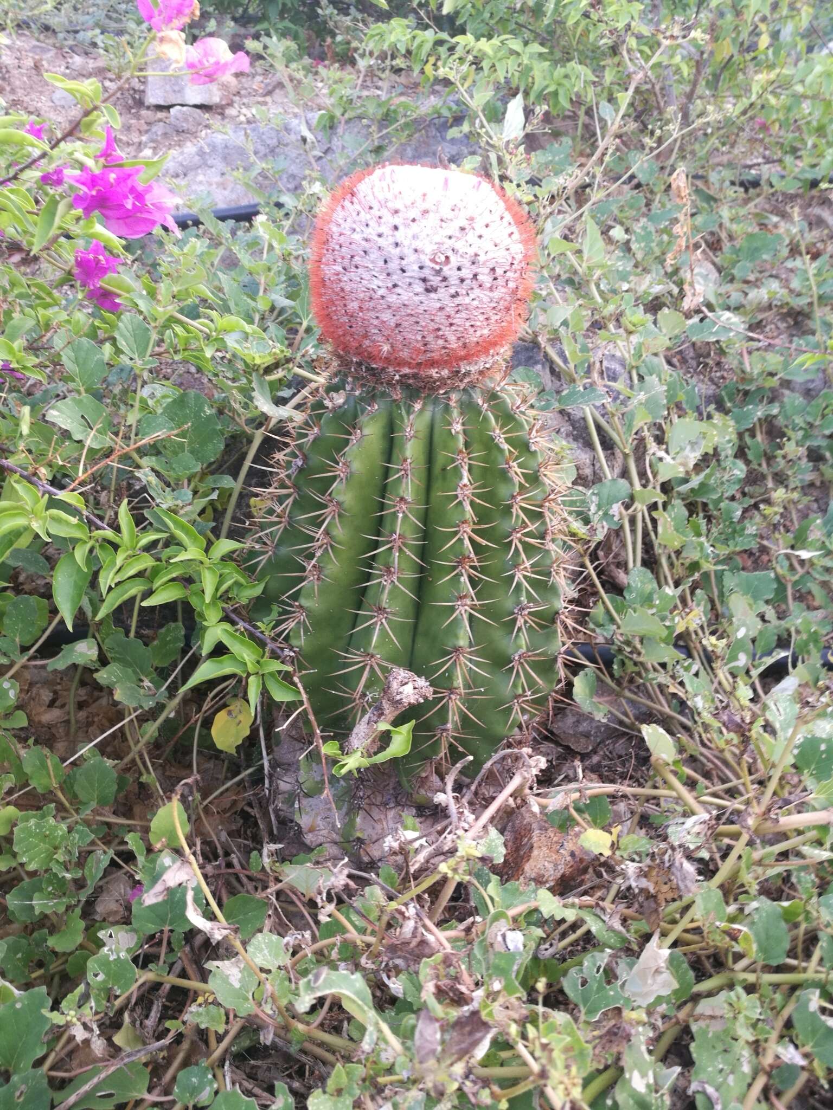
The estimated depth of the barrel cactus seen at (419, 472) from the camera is 64.4 cm.
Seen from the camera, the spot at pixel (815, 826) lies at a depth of 57.0 cm.
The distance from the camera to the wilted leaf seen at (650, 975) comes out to 52.5 cm.
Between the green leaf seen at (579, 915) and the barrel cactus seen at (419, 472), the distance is 24.8 cm.
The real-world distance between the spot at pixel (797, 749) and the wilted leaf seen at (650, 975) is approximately 13.8 cm.
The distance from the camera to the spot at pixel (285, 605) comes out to 67.0 cm.
